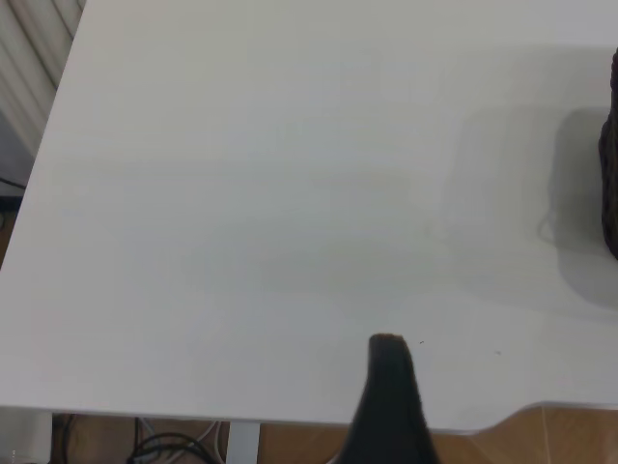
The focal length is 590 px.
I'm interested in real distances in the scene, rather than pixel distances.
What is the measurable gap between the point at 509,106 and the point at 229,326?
13.55 inches

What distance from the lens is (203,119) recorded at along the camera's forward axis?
1.934ft

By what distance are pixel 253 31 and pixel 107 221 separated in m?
0.260

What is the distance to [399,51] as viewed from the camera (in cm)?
62.1

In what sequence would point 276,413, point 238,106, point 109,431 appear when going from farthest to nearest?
point 109,431, point 238,106, point 276,413

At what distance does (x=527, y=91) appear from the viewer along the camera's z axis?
593 millimetres

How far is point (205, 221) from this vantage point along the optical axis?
538 millimetres

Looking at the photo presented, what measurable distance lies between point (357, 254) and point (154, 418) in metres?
0.213

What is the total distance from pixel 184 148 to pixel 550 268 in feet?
1.157

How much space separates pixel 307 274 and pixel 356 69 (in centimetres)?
23.4

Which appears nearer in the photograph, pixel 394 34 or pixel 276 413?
pixel 276 413

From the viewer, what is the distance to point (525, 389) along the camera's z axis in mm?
464

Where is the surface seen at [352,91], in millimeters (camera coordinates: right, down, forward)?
(38, -150, 600)

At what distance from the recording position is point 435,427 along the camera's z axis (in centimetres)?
45.3

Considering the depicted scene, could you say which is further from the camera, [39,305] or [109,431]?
[109,431]

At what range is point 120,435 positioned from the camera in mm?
1360

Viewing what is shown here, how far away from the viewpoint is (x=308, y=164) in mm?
562

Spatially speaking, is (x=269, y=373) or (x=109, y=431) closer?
(x=269, y=373)

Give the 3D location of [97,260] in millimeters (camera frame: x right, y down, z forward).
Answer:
(-192, 19, 524)

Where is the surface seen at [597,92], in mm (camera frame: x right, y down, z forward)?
(278, -145, 590)

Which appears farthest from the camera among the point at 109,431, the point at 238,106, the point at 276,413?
the point at 109,431

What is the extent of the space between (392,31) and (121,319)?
0.402m

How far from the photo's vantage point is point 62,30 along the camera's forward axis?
923 millimetres
